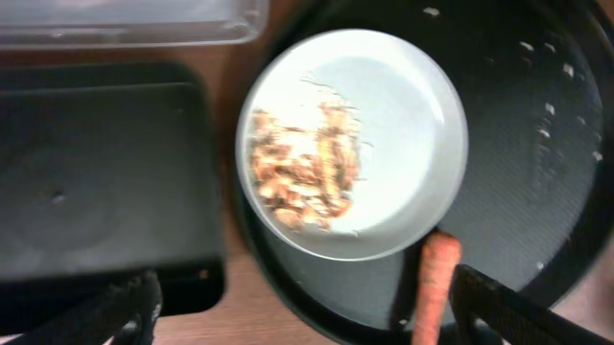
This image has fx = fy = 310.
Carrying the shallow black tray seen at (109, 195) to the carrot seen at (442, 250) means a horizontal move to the right in the frame.
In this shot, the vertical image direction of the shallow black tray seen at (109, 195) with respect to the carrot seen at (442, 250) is up.
